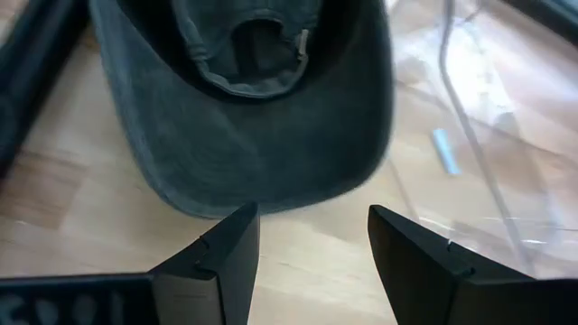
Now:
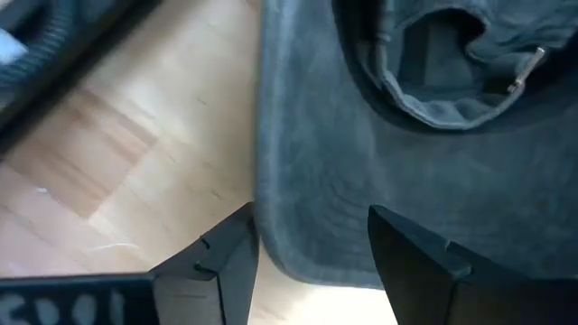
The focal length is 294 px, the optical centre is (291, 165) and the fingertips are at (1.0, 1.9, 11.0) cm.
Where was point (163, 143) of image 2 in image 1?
[94, 169]
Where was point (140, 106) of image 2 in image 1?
[69, 150]
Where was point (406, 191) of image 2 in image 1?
[265, 144]
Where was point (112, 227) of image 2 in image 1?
[77, 229]
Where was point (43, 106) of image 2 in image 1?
[3, 170]
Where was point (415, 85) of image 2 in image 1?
[246, 75]
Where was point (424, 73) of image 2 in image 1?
[257, 62]
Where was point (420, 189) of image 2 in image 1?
[274, 139]
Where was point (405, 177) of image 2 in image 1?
[260, 135]
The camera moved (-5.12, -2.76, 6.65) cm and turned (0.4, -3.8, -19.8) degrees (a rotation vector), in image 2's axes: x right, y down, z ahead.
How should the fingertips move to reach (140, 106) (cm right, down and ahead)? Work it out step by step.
Match in image 1: (69, 150)
Lens distortion: small, but there's too little parallax to triangulate reliably
Depth by eye ≈ 11.6 cm
Right of the camera = (x − centre x) × depth ÷ focal length = (140 − 291) × 11.6 ÷ 294 = -6.0 cm
Down from the camera = (y − centre y) × depth ÷ focal length = (106 − 165) × 11.6 ÷ 294 = -2.3 cm
Offset = (right, down, depth) − fingertips = (-6.0, -2.3, 11.6) − (1.0, 1.9, 11.0) = (-7.0, -4.2, 0.6) cm
Would closing now pinch that exact spot? no
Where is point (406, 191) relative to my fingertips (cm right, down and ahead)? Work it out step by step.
Match in image 1: (265, 144)
Lens distortion: small
With the camera's turn undone = (265, 144) rotated by (-0.4, 3.8, 19.8) degrees = (292, 142)
Shift in x = 292 − 406 = -114 px
Pixels from centre = 292 − 291 = 1 px
Depth = (focal length × move right − pixels from centre × move ahead) ÷ shift = (294 × (-5.12) − 1 × 6.65) ÷ (-114) = (-1505.28 − 6.65) ÷ (-114) = -1511.93 ÷ (-114) = 13.3 cm
Right of the camera = (x − centre x) × depth ÷ focal length = (406 − 291) × 13.3 ÷ 294 = 5.2 cm
Down from the camera = (y − centre y) × depth ÷ focal length = (191 − 165) × 13.3 ÷ 294 = 1.2 cm
Offset = (right, down, depth) − fingertips = (5.2, 1.2, 13.3) − (1.0, 1.9, 11.0) = (4.2, -0.7, 2.3) cm
Would closing now pinch that exact spot? no
